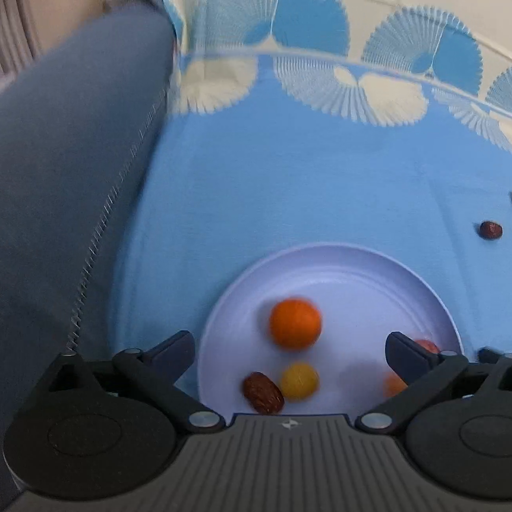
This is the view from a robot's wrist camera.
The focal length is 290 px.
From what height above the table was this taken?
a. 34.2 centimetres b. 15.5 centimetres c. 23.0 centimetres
c
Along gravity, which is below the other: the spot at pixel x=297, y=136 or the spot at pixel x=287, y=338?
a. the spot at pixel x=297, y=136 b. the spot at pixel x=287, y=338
a
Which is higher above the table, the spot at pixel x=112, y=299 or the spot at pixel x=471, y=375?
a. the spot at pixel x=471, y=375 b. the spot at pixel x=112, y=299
a
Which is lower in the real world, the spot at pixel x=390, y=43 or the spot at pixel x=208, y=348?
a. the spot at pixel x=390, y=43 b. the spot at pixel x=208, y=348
b
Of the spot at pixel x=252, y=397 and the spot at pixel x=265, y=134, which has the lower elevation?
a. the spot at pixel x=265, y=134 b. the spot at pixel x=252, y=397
a
